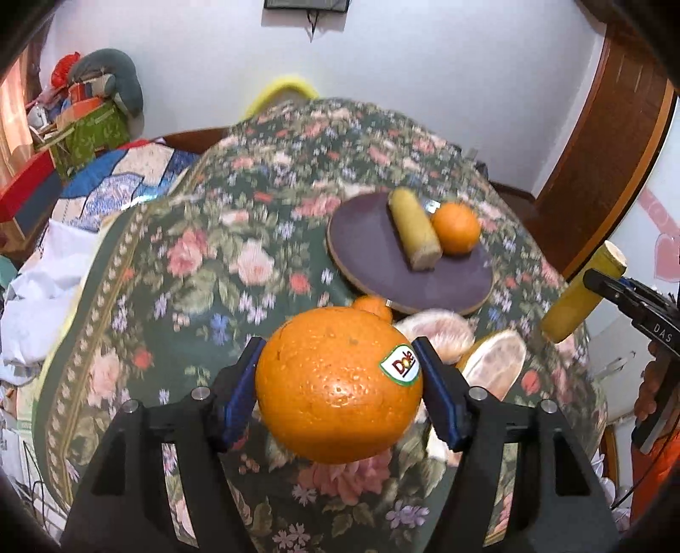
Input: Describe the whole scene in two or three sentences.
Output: A black two-jawed gripper holds an orange with a Dole sticker above a table covered with a dark green floral cloth. Behind it are a dark round plate holding a yellowish cylinder and another orange, with cut citrus-like pieces nearby, while a second gripper at the right holds a similar yellowish cylinder. The room has pale walls, a brown wooden door on the right and a pile of clutter on the left.
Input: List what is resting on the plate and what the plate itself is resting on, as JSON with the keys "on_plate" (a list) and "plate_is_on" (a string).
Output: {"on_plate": ["yellowish cylindrical object", "orange"], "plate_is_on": "floral cloth"}
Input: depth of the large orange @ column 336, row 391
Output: 0.073 metres
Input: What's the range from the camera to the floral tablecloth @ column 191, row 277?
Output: 0.202 metres
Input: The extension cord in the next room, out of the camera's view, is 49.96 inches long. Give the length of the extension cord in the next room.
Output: 49.96 inches
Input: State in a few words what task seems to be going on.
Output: Picking up and moving fruit
